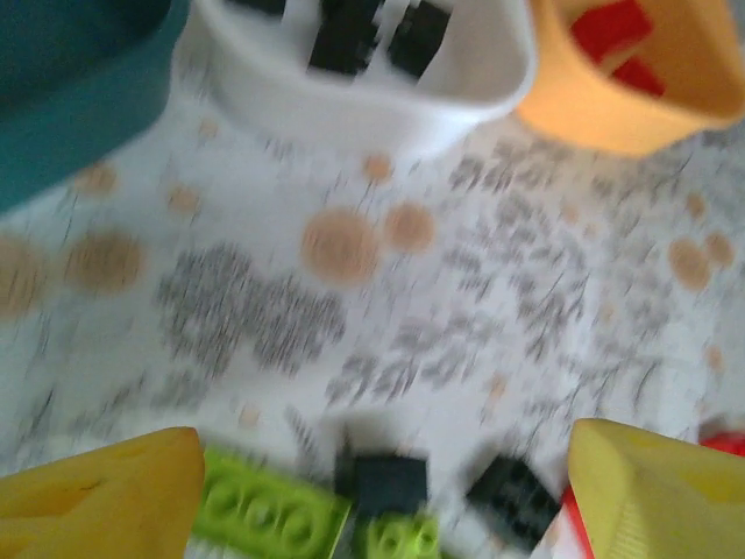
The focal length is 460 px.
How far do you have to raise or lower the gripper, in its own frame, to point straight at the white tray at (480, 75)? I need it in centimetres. up: 6.4
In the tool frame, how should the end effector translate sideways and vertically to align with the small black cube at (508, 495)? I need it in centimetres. right: 5.8, down: 10.7
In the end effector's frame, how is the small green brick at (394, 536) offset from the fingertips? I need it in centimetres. right: 0.5, down: 9.9, forward: 4.8
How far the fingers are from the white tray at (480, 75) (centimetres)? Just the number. 24.9
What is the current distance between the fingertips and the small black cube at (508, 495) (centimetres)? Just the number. 14.2
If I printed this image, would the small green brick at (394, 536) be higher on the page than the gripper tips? no
